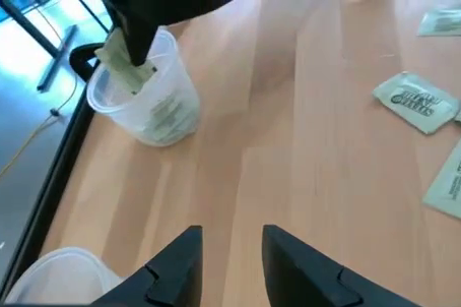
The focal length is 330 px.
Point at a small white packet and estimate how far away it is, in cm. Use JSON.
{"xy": [422, 105], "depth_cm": 25.9}
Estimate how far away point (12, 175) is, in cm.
227.4
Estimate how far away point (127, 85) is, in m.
0.321
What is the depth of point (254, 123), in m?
0.332
